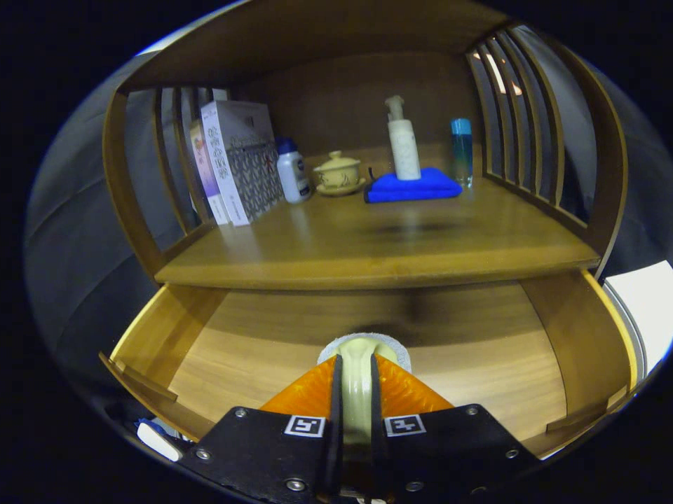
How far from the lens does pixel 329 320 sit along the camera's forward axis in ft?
0.933

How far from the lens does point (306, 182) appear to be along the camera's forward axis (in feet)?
1.327

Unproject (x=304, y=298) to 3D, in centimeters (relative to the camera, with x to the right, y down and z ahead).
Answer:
(-4.8, 7.9, 33.2)

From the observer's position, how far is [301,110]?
0.411 meters

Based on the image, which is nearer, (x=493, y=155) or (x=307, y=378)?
(x=307, y=378)

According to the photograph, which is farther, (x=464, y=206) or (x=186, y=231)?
(x=186, y=231)

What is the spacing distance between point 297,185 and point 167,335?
13.63 inches

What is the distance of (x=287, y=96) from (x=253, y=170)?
240mm

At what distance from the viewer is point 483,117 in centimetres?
31.2

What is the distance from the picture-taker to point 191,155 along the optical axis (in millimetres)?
316

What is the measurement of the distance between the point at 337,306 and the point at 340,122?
41.6 centimetres

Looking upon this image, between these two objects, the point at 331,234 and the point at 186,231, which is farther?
the point at 186,231

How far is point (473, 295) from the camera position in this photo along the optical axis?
26.3 cm

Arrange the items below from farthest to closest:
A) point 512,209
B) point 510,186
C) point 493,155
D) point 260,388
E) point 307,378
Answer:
point 493,155 → point 510,186 → point 512,209 → point 260,388 → point 307,378

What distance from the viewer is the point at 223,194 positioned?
12.99 inches

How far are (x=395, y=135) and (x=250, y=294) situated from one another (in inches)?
15.82

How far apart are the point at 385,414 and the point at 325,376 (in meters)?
0.047

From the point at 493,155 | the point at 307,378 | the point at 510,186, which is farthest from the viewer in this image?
the point at 493,155

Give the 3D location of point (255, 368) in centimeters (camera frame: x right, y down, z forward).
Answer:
(-10.0, 15.7, 22.8)

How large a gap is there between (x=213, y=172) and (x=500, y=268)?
1.419ft

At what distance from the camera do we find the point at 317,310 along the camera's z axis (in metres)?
0.305

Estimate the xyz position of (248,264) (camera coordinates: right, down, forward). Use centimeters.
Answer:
(-9.3, 1.5, 23.1)

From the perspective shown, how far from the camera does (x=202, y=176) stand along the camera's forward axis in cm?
34.7
